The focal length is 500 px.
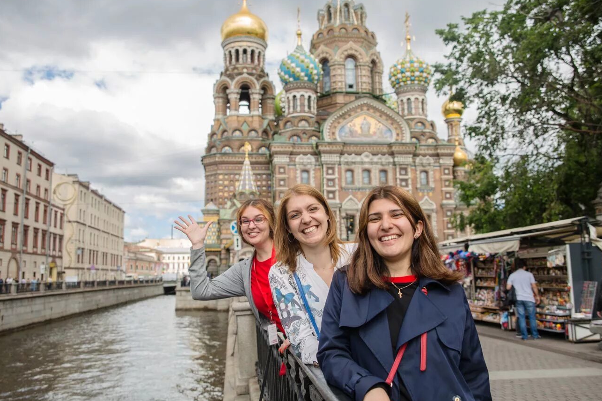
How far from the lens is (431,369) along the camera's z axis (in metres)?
2.02

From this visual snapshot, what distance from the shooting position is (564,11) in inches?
538

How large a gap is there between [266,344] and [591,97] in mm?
12202

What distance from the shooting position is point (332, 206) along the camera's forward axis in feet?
117

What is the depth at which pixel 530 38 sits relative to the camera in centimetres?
1284

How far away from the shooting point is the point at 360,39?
44637 millimetres

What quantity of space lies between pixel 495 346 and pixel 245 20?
4353 centimetres

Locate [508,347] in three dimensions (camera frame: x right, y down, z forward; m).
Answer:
(3.71, 2.64, 8.94)

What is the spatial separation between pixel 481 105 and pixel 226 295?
13.9m

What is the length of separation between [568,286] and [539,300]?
25.2 inches

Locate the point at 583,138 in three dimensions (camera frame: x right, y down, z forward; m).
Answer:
(8.04, -1.76, 14.19)

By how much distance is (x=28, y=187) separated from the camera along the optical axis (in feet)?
107

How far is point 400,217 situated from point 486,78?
45.1ft

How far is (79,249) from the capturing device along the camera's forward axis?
4268cm

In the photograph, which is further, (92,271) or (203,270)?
(92,271)

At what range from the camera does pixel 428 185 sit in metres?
38.9

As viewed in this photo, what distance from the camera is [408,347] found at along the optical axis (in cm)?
208

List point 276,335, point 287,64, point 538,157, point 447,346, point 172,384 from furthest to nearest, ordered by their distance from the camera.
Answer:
point 287,64 → point 538,157 → point 172,384 → point 276,335 → point 447,346

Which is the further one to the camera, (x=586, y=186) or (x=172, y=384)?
(x=586, y=186)

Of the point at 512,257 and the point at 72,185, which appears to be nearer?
the point at 512,257

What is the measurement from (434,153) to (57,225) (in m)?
29.6

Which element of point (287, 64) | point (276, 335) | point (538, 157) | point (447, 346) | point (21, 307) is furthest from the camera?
point (287, 64)

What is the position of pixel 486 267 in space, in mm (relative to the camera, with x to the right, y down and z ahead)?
(5007, 1821, 13511)
